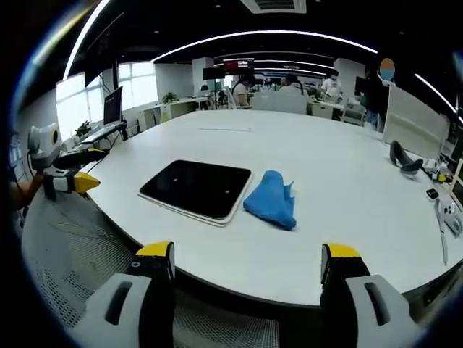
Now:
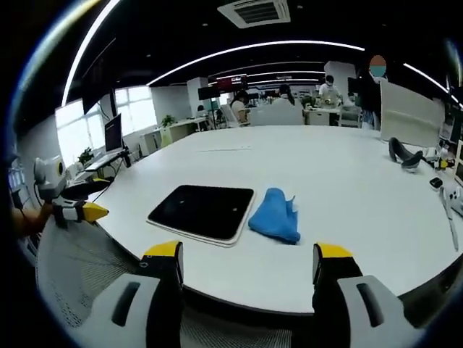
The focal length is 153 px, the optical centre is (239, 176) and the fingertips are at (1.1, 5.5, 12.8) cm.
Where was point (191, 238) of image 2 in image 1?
[184, 215]
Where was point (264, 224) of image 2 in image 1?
[260, 206]
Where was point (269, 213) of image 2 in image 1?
[265, 195]
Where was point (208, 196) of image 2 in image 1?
[204, 172]
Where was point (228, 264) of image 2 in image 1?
[220, 245]
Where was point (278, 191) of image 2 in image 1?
[276, 174]
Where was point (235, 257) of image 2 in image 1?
[228, 238]
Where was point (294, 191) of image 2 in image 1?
[292, 176]
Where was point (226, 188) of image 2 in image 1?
[223, 167]
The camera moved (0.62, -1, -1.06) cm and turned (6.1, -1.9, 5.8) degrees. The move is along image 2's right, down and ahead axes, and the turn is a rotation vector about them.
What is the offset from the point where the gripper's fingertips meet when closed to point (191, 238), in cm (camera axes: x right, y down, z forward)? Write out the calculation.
Same point in image 1: (184, 215)
Lens distortion: small
With the camera's turn undone = (184, 215) rotated by (-6.1, 1.9, -5.8) degrees = (193, 238)
Disparity in x = 193 − 191 = 2 px, too small to triangulate
Estimated depth ≈ 24.3 cm
Right of the camera ≈ -8.5 cm
Down from the camera ≈ 10.9 cm
Offset = (right, down, depth) − fingertips = (-8.5, 10.9, 24.3) − (1.1, 5.5, 12.8) = (-9.6, 5.4, 11.5) cm
Would the fingertips close on that exact spot? no
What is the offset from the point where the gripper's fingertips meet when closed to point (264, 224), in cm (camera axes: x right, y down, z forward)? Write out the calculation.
Same point in image 1: (260, 206)
Lens distortion: small
With the camera's turn undone = (260, 206) rotated by (-6.1, 1.9, -5.8) degrees = (270, 221)
Disparity in x = 270 − 264 = 6 px, too small to triangulate
Estimated depth ≈ 23.4 cm
Right of the camera ≈ 3.9 cm
Down from the camera ≈ 7.6 cm
Offset = (right, down, depth) − fingertips = (3.9, 7.6, 23.4) − (1.1, 5.5, 12.8) = (2.8, 2.1, 10.6) cm
Would the fingertips close on that exact spot? no
